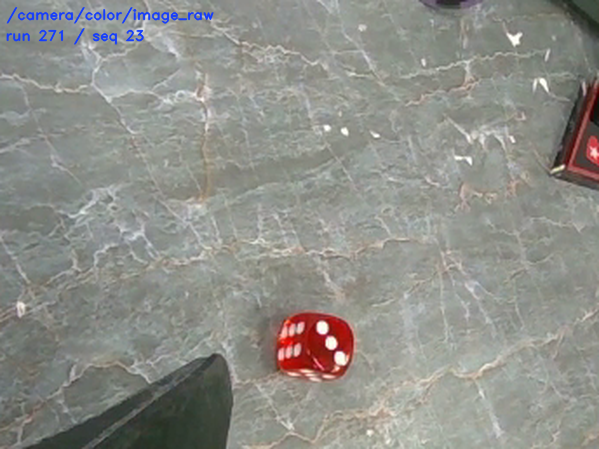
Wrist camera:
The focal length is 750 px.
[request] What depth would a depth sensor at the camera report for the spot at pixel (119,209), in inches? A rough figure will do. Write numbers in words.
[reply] Nine inches.
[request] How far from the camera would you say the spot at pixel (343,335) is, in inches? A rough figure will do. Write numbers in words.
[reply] Nine inches.
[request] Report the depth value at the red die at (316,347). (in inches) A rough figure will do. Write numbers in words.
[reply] Nine inches.
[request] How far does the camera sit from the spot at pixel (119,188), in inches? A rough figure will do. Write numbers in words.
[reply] Nine inches.
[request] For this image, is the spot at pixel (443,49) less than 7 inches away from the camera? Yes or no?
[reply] No.
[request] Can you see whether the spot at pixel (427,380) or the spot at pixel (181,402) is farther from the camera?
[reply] The spot at pixel (427,380).
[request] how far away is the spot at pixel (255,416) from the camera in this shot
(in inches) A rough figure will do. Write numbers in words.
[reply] Nine inches.
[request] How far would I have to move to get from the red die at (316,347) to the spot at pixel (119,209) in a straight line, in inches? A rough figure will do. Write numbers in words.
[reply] Three inches.
